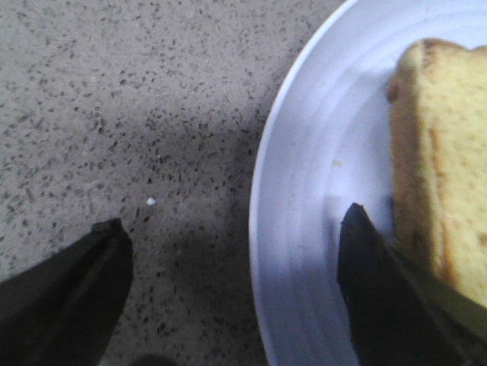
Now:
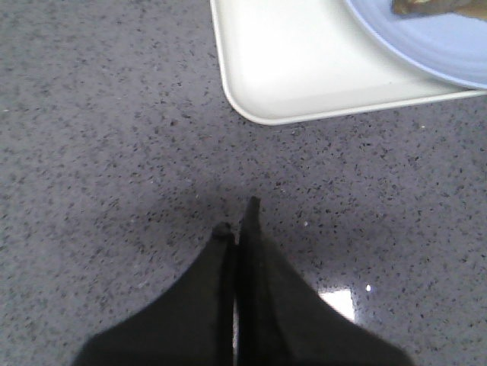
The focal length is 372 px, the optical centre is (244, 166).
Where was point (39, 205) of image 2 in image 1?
out of view
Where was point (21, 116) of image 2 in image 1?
out of view
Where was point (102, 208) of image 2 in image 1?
[46, 48]
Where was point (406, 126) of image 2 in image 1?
out of view
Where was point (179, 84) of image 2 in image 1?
out of view
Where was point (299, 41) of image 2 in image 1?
out of view
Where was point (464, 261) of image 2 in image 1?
out of view
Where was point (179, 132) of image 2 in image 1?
out of view
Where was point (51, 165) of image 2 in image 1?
out of view
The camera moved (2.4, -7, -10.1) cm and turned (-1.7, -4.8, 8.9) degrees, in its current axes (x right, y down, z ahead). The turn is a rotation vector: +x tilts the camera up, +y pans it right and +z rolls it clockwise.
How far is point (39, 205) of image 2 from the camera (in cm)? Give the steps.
Match in image 1: out of view, so can't triangulate
Depth: about 26.3 cm
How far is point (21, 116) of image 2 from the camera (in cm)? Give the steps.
Match in image 1: out of view, so can't triangulate
Depth: about 27.5 cm
